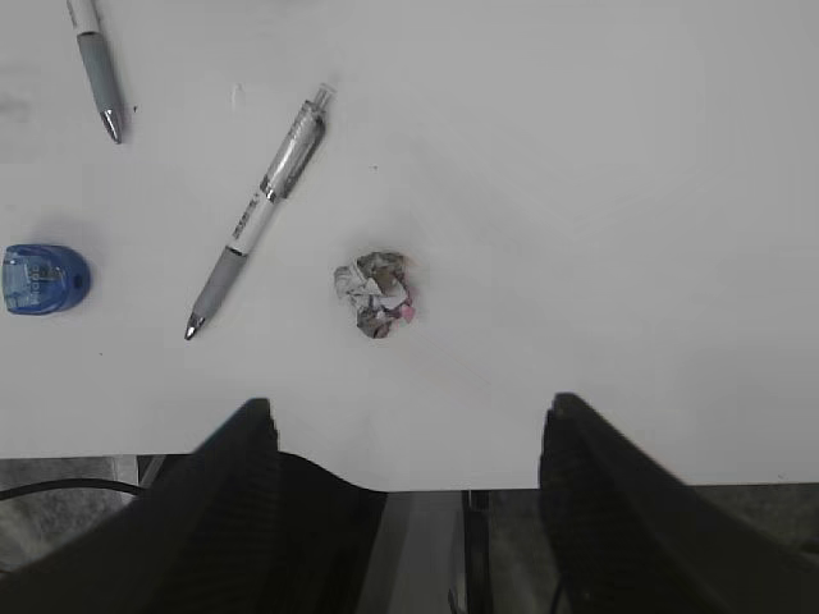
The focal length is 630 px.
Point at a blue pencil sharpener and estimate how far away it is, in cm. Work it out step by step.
Position in the image: (46, 278)
Opposite edges: (46, 246), (46, 314)
Span in pixels = 314 − 246 = 68 px
Physical span ≈ 3.5 cm
Depth = focal length × physical span ÷ span in pixels = 630 × 3.5 ÷ 68 = 32.4 cm
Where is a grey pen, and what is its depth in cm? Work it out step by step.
Position in the image: (302, 140)
Opposite edges: (195, 334), (330, 89)
Span in pixels = √((330 − 195)² + (334 − 89)²) = 280 px
Physical span ≈ 14.5 cm
Depth = focal length × physical span ÷ span in pixels = 630 × 14.5 ÷ 280 = 32.6 cm
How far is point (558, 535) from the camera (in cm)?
10.7
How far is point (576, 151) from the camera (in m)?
0.31
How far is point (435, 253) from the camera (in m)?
0.32
